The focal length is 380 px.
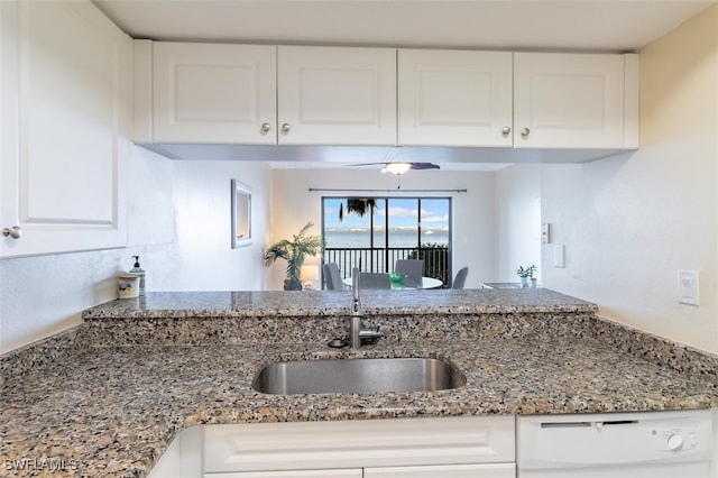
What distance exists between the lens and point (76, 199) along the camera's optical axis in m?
1.06

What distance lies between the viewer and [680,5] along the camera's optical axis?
119 cm

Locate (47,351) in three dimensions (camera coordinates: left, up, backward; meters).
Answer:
(1.03, -0.37, -1.25)

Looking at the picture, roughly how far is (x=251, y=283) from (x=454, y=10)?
4158mm

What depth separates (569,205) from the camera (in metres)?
1.85

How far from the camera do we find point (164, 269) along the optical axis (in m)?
2.18

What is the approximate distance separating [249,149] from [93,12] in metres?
0.61

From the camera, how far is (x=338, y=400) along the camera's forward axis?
41.4 inches

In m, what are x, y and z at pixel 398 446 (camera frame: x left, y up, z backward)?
(-0.11, -0.57, -1.03)

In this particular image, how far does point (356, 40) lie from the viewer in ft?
4.60

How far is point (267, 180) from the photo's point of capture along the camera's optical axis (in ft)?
19.2

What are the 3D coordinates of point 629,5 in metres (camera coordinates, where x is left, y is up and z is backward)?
(-0.86, 0.74, -1.20)

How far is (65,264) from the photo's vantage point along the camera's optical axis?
135 cm

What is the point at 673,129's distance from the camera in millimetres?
1316

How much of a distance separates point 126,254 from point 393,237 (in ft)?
17.0

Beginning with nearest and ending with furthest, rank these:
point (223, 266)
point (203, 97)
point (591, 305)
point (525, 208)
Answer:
point (203, 97), point (591, 305), point (223, 266), point (525, 208)

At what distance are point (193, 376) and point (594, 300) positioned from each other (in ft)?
5.39

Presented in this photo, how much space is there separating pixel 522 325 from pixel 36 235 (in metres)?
1.68

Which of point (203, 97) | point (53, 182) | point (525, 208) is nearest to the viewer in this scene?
point (53, 182)

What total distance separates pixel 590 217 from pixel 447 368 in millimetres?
971

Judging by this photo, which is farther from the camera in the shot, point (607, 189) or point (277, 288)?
point (277, 288)

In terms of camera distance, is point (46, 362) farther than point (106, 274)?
No
